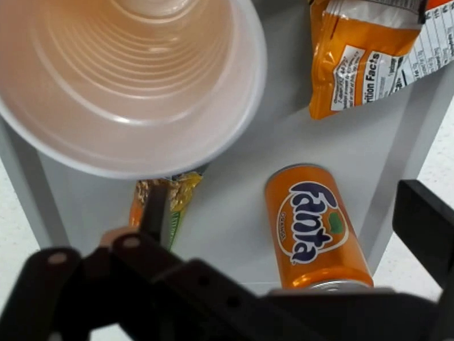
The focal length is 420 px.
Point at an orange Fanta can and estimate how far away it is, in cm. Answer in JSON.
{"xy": [314, 225], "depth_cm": 27.6}
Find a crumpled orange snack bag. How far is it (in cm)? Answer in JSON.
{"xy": [366, 53], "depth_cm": 21.4}
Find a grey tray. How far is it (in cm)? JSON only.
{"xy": [235, 219], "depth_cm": 36.7}
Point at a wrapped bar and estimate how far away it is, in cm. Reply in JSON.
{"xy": [183, 191], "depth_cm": 31.2}
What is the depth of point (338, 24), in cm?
22.1
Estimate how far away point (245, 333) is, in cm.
7.4
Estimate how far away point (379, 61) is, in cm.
20.9
